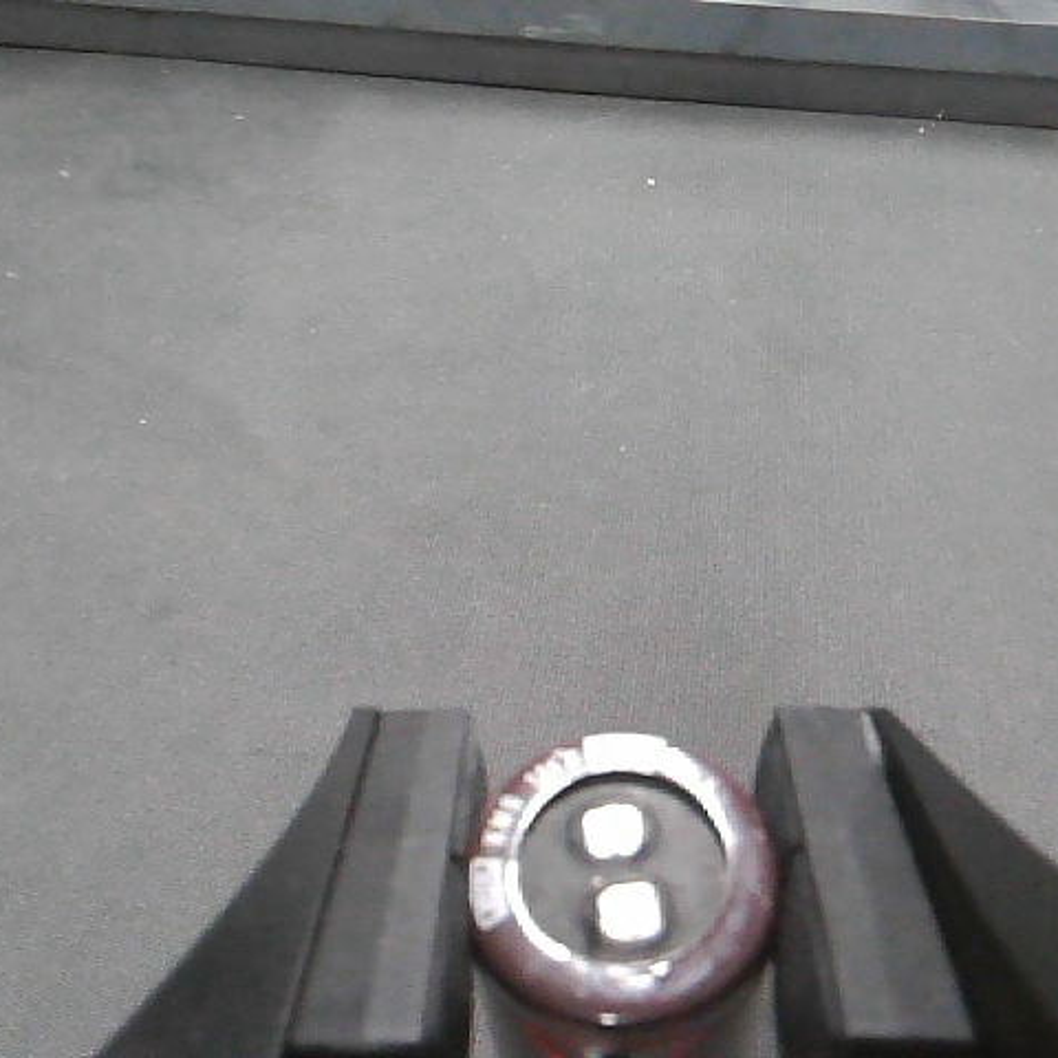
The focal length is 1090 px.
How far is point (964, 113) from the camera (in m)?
0.85
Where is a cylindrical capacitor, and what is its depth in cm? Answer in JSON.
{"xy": [622, 871], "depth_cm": 9.6}
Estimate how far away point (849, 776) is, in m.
0.10
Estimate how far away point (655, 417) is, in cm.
61.1
